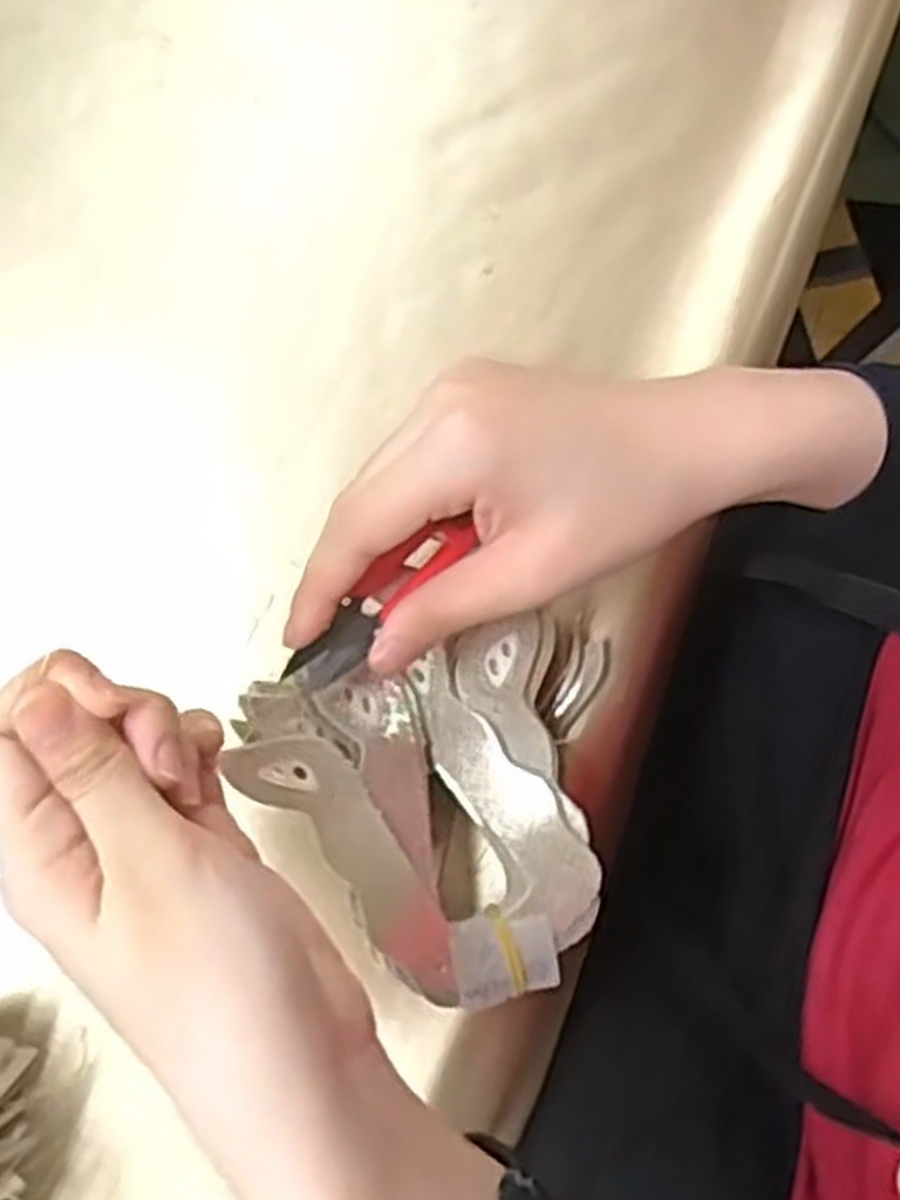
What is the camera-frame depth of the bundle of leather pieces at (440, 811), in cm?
36.0
